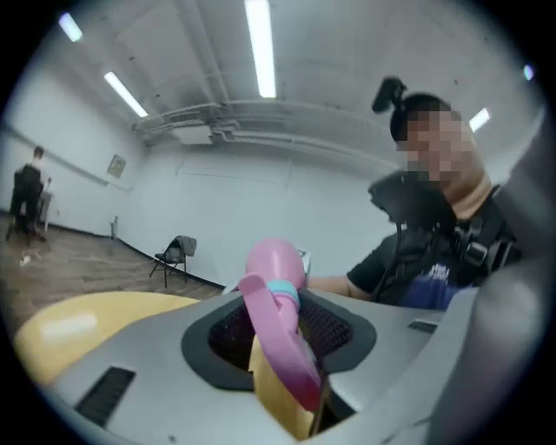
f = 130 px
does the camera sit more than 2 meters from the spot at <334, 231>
yes

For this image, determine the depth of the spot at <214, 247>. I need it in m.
2.670 meters

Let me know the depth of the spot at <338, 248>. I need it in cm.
262.6 centimeters

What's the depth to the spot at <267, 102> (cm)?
186.4 centimeters

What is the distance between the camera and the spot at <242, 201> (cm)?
285.8 centimeters

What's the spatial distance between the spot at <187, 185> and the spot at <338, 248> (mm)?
3969 millimeters

